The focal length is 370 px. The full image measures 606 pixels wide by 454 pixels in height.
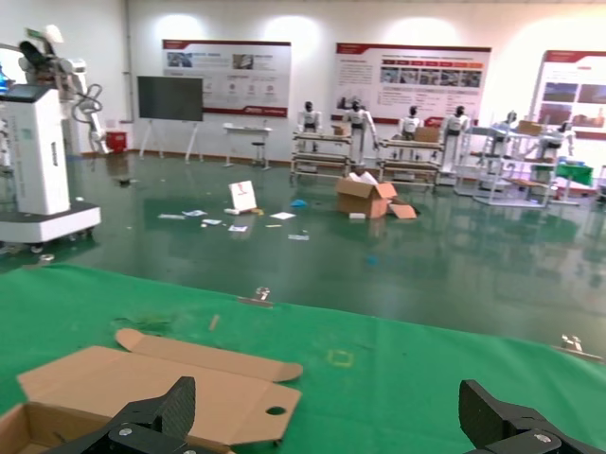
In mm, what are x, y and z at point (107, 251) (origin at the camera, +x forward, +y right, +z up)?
(2948, -1579, -173)

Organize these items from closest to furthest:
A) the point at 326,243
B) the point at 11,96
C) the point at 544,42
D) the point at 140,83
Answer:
the point at 11,96 → the point at 326,243 → the point at 544,42 → the point at 140,83

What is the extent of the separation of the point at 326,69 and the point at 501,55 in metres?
2.939

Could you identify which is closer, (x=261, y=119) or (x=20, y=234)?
(x=20, y=234)

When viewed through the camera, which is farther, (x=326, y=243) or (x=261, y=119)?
(x=261, y=119)

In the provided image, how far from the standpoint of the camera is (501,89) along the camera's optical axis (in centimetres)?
622.6

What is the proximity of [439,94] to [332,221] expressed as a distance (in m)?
3.729

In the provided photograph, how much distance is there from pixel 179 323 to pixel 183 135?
7251 mm

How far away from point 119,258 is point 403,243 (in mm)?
2641

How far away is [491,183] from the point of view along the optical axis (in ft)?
20.636

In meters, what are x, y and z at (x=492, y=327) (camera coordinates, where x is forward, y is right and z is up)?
(2.423, 1.235, -0.647)

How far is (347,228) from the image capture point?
4.170m

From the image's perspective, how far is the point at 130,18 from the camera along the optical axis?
6840mm

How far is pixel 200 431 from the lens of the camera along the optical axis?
0.380 metres

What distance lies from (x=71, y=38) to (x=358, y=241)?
6.065 metres

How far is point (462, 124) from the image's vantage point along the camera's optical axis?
249.49 inches

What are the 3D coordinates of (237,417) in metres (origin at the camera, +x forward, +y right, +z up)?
(0.419, -0.077, -0.214)

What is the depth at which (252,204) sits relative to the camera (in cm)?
432.1

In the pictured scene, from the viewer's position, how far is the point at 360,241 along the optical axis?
378.6 cm

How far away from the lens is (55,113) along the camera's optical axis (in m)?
2.640

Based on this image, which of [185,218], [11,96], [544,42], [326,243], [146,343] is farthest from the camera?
[544,42]

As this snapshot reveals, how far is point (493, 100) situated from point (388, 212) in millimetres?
3241

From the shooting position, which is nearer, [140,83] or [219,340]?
[219,340]
